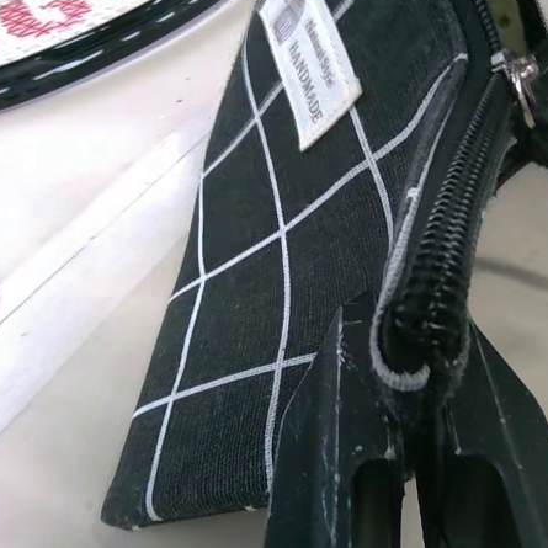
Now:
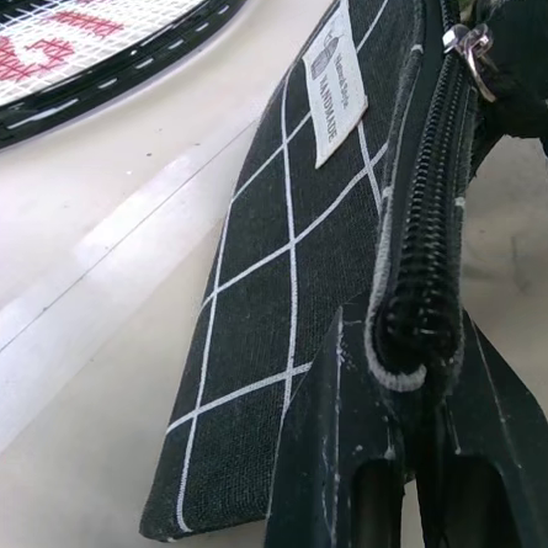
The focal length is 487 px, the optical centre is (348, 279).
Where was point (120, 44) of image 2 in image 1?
[137, 2]
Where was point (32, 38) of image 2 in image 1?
out of view
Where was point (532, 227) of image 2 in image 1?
out of view
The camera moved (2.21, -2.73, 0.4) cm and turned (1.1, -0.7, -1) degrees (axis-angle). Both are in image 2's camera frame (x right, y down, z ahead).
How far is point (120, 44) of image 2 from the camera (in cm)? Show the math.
Same point in image 1: (137, 2)
Lens distortion: too large to triangulate
Depth by eye ≈ 33.9 cm
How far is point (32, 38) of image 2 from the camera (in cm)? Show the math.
Same point in image 1: out of view, so can't triangulate
Depth by eye ≈ 38.4 cm
